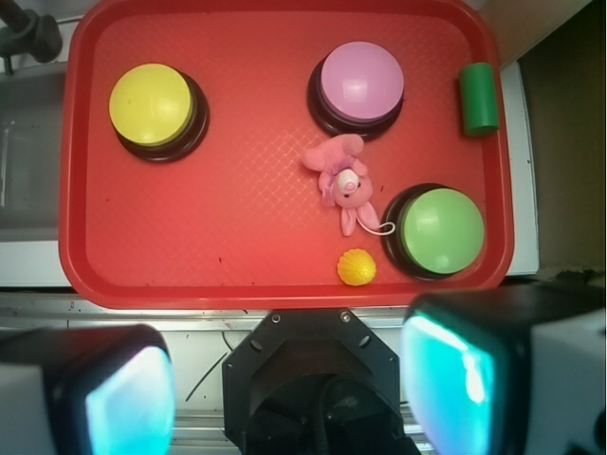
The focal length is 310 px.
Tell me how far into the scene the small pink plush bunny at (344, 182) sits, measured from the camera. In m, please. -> It's roughly 0.283 m from the lens.
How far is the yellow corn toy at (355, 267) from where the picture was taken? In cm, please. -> The depth is 29.5 cm.
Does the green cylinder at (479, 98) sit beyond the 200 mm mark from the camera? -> Yes
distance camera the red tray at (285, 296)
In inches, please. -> That's 11.7 in.
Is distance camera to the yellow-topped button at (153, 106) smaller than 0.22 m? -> No
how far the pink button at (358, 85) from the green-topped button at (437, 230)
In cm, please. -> About 15.2 cm, straight-line.
